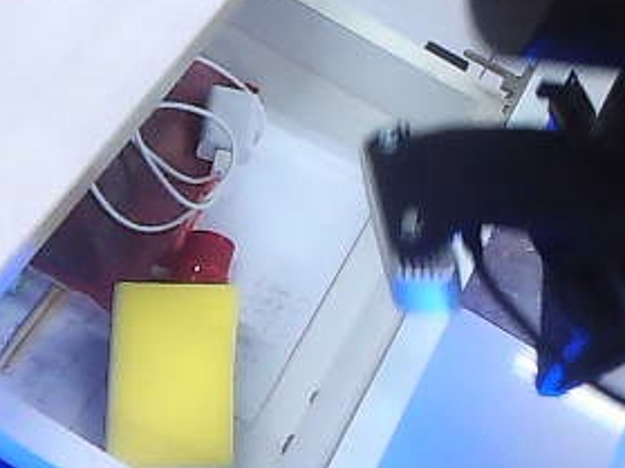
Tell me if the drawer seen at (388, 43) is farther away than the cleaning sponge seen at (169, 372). Yes
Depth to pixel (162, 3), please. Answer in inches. About 21.7 inches
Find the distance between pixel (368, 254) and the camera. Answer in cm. About 69.5 centimetres
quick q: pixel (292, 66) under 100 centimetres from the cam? Yes
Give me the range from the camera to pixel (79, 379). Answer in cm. About 62.3 centimetres
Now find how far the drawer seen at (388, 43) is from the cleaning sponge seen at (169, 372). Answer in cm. About 27.8 centimetres
